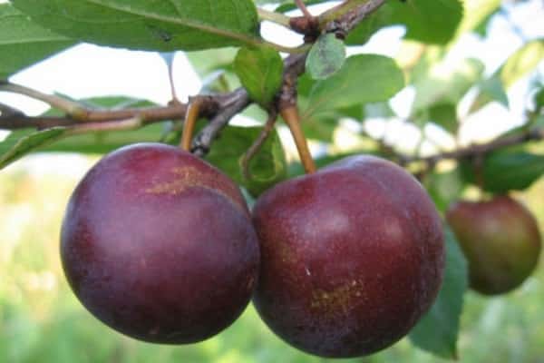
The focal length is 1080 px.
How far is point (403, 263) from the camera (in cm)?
20.9
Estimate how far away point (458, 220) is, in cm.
33.3
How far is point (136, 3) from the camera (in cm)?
20.7
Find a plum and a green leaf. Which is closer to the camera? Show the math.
Plum: at (347, 257), depth ~ 20.5 cm
Green leaf: at (444, 307), depth ~ 27.3 cm
Depths: 20.5 < 27.3
Closer to the camera: plum
